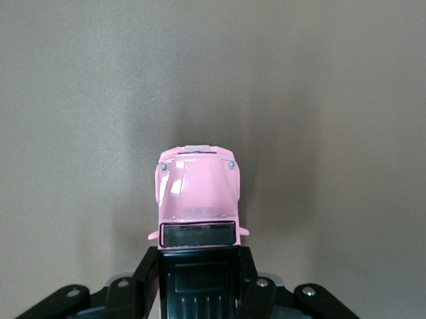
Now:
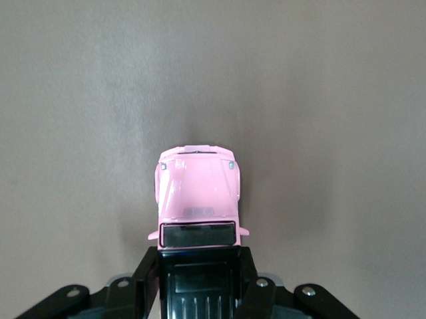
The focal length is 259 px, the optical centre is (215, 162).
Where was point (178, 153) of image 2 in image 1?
moved
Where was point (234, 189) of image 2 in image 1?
moved
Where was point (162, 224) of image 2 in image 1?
moved
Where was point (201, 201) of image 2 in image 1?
moved
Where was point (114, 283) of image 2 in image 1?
on the gripper
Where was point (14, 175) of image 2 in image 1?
out of view
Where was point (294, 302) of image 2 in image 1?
on the gripper
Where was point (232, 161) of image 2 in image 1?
moved
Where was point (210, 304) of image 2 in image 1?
moved
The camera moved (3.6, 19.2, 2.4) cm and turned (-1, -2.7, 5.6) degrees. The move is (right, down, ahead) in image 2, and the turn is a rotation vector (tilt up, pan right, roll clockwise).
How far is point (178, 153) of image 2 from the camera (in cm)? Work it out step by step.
In image 1: it moved, so can't triangulate
Estimated depth ≈ 14.7 cm
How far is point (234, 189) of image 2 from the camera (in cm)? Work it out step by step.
In image 1: it moved, so can't triangulate
Estimated depth ≈ 14.5 cm
